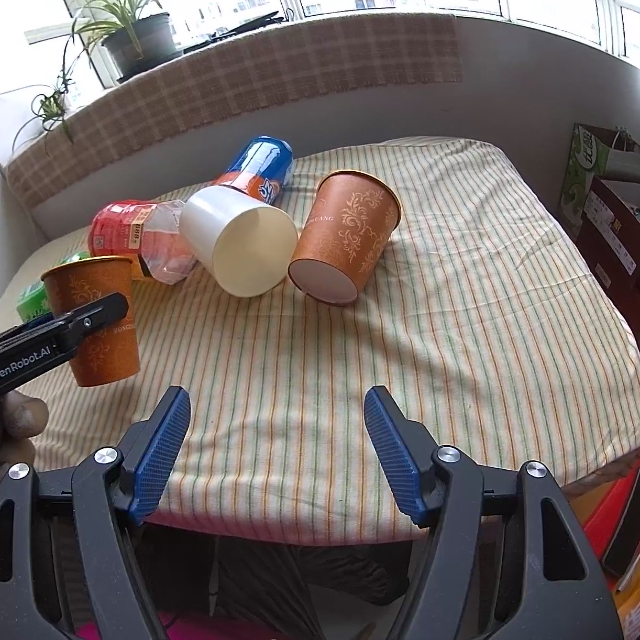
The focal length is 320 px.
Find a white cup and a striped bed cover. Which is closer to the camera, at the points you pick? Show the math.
White cup: pixel (241, 239), depth: about 22.1 cm
Striped bed cover: pixel (483, 321), depth: about 18.6 cm
Compare the depths: 18.6 < 22.1
Closer to the camera: striped bed cover
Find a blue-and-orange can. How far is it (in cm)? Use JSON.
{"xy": [262, 170], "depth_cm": 30.0}
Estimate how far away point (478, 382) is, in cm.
16.1
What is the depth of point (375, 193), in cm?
21.3
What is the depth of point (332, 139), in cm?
47.2
